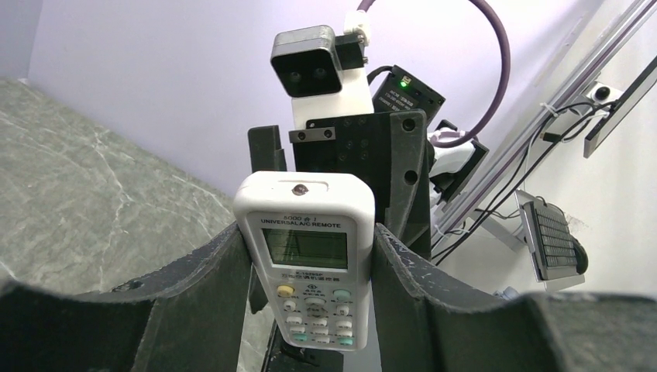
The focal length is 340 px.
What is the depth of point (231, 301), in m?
0.110
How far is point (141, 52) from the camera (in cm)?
71.6
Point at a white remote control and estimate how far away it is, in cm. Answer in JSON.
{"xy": [304, 212], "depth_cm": 10.7}
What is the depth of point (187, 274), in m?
0.085
